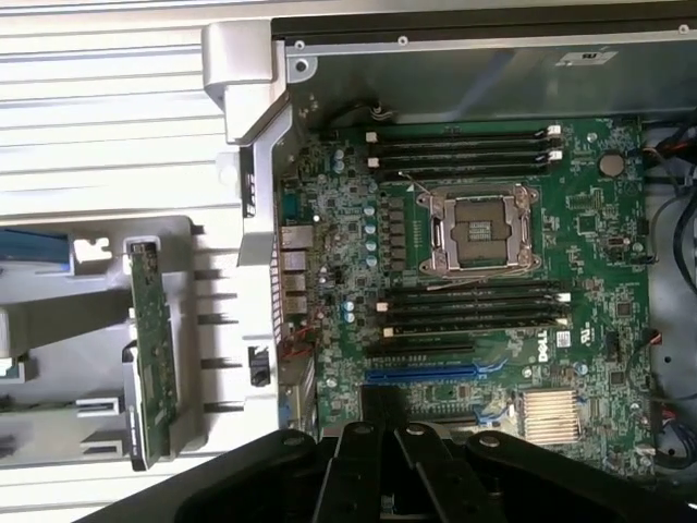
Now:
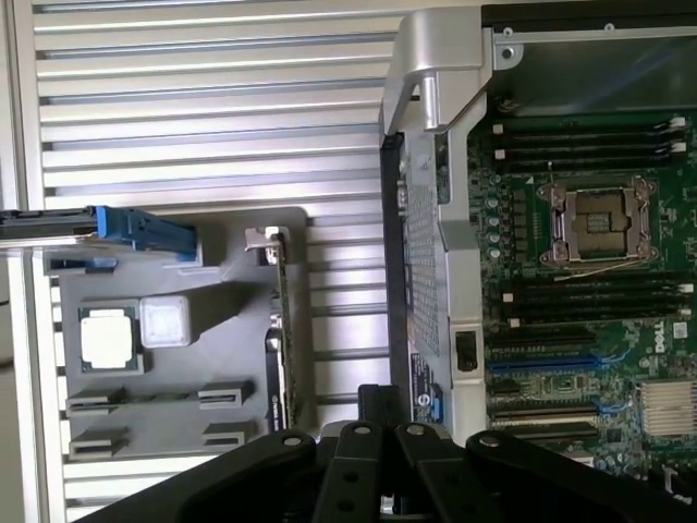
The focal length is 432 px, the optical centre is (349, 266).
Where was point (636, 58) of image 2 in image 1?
[461, 68]
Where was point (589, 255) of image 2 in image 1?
[471, 263]
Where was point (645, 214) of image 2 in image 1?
[526, 222]
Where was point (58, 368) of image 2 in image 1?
out of view
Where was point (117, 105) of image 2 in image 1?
out of view
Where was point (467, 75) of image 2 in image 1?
[260, 89]
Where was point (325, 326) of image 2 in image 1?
[212, 334]
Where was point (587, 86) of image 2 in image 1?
[443, 94]
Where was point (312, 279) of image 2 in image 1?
[199, 287]
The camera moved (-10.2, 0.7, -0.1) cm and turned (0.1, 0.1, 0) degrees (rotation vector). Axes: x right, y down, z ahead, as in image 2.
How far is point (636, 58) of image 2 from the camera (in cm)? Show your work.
Same point in image 1: (461, 68)
Lens distortion: small
With the camera's turn undone = (461, 68) rotated by (-0.1, -0.1, 0) degrees = (460, 69)
Disparity in x = 460 - 636 = -176 px
Pixels from centre = 460 - 349 = 111 px
Depth = (focal length * move right - pixels from centre * move ahead) / disparity = (432 * (-10.2) - 111 * (-0.1)) / (-176) = (-4406.4 - (-11.1)) / (-176) = -4395.3 / (-176) = 25.0 cm
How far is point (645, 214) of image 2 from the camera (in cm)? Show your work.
Same point in image 1: (526, 222)
Lens distortion: small
With the camera's turn undone = (526, 222) rotated by (-0.1, -0.1, 0) degrees = (525, 223)
Disparity in x = 525 - 645 = -120 px
Pixels from centre = 525 - 349 = 176 px
Depth = (focal length * move right - pixels from centre * move ahead) / disparity = (432 * (-10.2) - 176 * (-0.1)) / (-120) = (-4406.4 - (-17.6)) / (-120) = -4388.8 / (-120) = 36.6 cm
